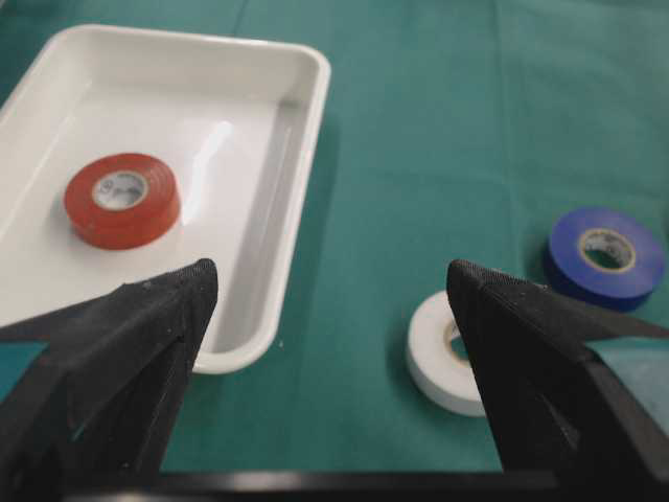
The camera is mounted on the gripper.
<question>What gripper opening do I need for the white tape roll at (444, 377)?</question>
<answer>1.1in</answer>
